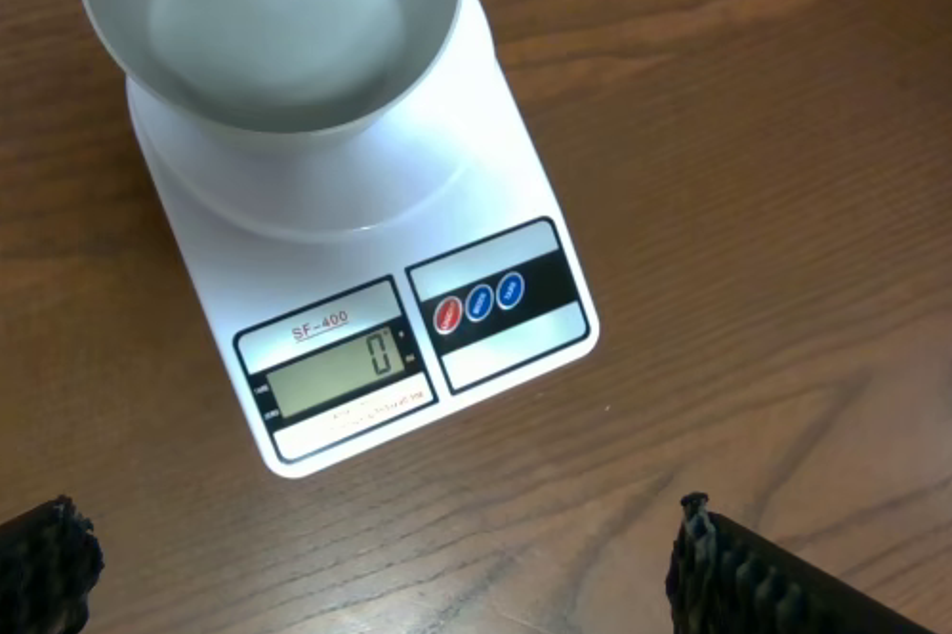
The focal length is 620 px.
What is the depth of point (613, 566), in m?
0.273
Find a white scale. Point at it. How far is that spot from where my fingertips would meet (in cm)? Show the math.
Where the fingertips would meet: at (383, 546), depth ≈ 9.5 cm
White scale: at (390, 314), depth ≈ 25.0 cm
Forward = object depth − fingertip depth = 25.0 − 9.5 = 15.5 cm
Right of the fingertips ≈ 0.1 cm
Down from the fingertips ≈ -3.9 cm
Straight-line distance = √(forward² + right² + down²) = √(15.5² + 0.1² + (-3.9)²) = 16.0 cm
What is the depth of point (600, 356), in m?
0.282
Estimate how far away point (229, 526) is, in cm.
25.2
